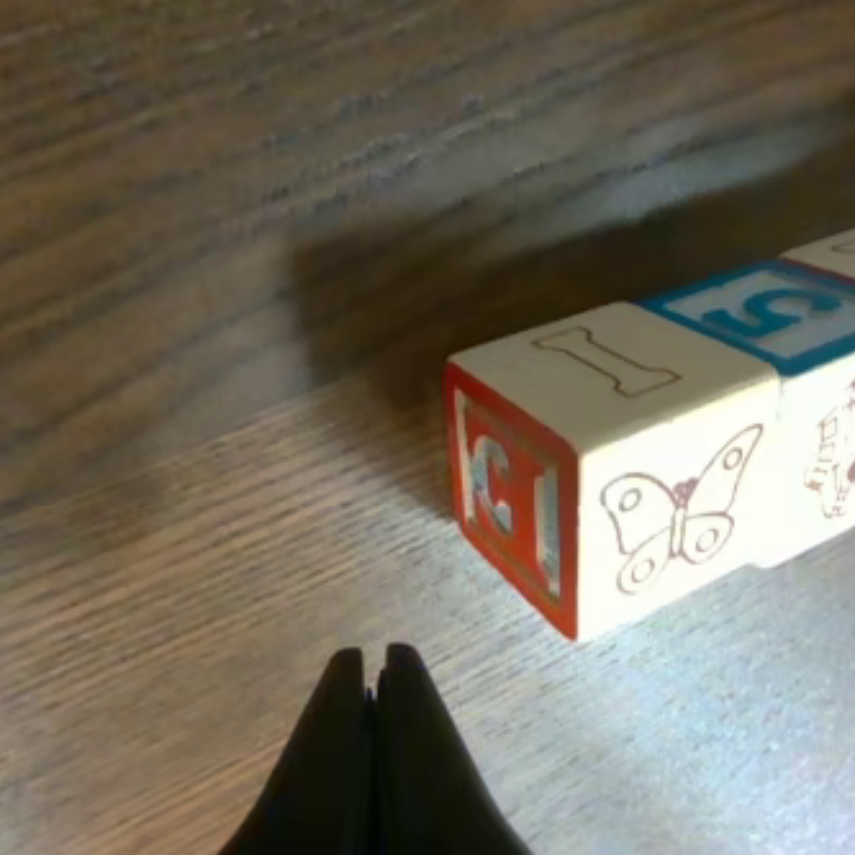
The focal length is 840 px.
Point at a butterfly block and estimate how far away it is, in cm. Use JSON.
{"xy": [612, 414], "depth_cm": 9.5}
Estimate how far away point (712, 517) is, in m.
0.104
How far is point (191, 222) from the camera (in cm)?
9.2
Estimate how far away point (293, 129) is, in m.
0.093
